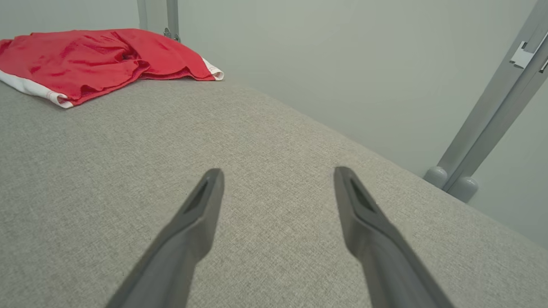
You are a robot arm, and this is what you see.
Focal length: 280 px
lens-to-pixel (104, 196) distance:
21.8 cm
spatial distance pixel (493, 17) to pixel (253, 25):
53.8 cm
nearer the camera, pixel (493, 17) or pixel (370, 97):
pixel (493, 17)
nearer to lens (pixel (518, 84) / pixel (54, 83)):
pixel (54, 83)
pixel (544, 127)/pixel (253, 25) closer to camera:
pixel (544, 127)
pixel (518, 84) to pixel (104, 196) dist:
61.4 cm
